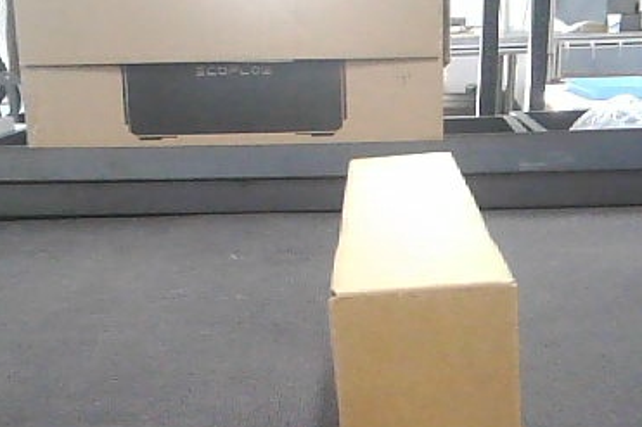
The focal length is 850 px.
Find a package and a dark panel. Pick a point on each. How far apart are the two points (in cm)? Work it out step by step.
Package: pixel (428, 344), depth ≈ 23.5 cm
Dark panel: pixel (236, 101), depth ≈ 97.9 cm
Difference in the image plane ≈ 26.8 cm
Depth difference = 97.9 - 23.5 = 74.4 cm
Total distance = sqrt(difference in the image plane^2 + depth difference^2) = sqrt(26.8^2 + 74.4^2) = 79.1 cm
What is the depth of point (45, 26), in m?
0.969
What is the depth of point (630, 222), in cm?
87.5
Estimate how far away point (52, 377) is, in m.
0.570
